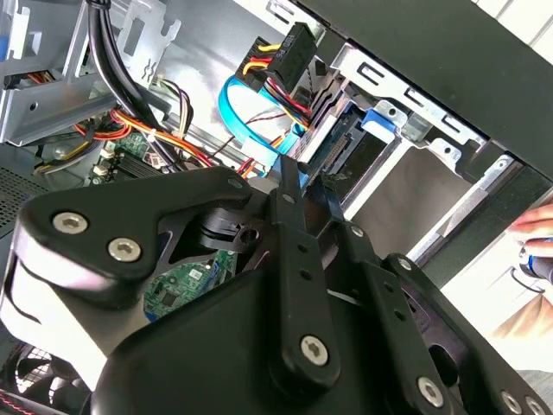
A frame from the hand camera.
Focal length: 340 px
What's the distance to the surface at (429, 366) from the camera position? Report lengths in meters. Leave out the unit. 0.073
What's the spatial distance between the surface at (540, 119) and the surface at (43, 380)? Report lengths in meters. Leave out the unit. 0.429
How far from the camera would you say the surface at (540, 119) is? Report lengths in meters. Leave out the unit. 0.147
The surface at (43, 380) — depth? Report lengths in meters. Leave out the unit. 0.321
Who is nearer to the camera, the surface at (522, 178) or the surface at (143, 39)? surface at (522, 178)
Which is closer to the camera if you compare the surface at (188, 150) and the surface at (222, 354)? surface at (222, 354)
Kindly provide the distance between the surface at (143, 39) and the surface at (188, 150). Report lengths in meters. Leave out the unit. 0.089
